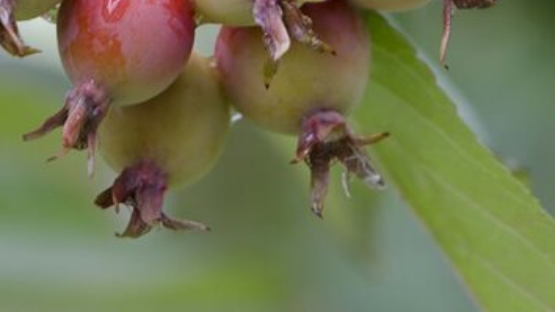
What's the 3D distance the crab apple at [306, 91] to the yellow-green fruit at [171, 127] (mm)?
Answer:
14 millimetres.
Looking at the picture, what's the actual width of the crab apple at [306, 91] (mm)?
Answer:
13 millimetres.
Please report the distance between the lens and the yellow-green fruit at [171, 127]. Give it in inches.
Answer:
7.8 inches.
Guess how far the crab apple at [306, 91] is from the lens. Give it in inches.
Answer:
7.7 inches.
